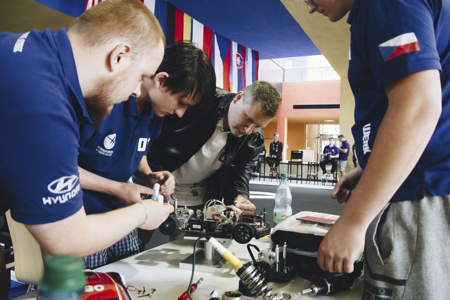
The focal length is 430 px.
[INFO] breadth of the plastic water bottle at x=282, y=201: 0.3 feet
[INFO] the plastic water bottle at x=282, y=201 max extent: 0.9 feet
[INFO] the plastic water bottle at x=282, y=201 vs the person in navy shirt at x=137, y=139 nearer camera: the person in navy shirt
